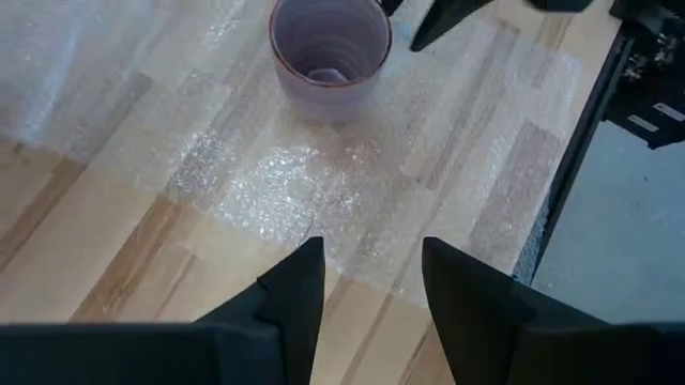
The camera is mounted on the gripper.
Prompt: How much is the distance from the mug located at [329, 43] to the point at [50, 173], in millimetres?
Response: It's about 273 millimetres.

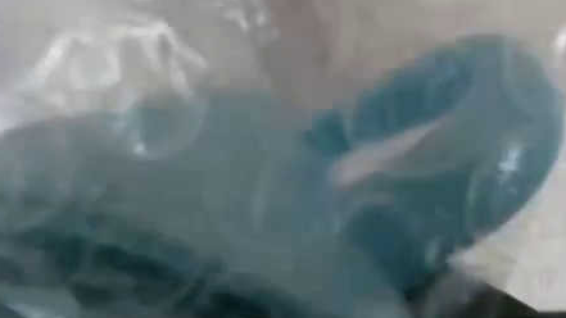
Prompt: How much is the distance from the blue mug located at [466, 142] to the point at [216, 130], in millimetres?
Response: It's about 96 millimetres.

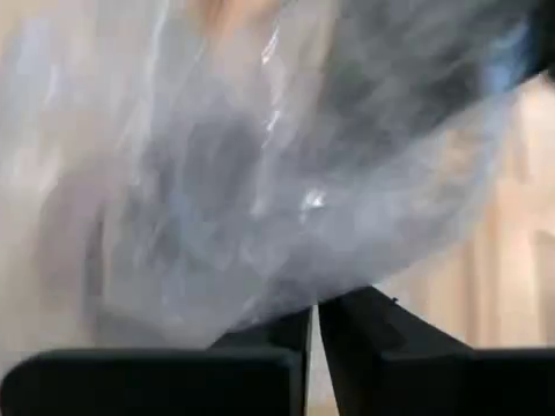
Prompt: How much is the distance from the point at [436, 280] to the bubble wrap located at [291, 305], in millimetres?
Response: It's about 196 millimetres.

